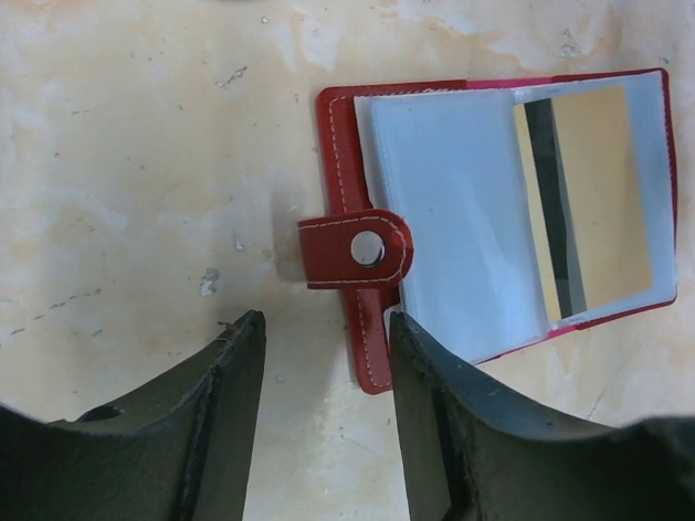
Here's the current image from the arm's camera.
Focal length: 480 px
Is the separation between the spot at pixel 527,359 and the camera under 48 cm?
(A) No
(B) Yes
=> B
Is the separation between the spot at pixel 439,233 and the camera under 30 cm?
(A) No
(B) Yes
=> B
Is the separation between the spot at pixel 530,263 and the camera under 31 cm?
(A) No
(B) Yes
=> B
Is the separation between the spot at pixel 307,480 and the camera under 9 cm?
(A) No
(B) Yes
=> A
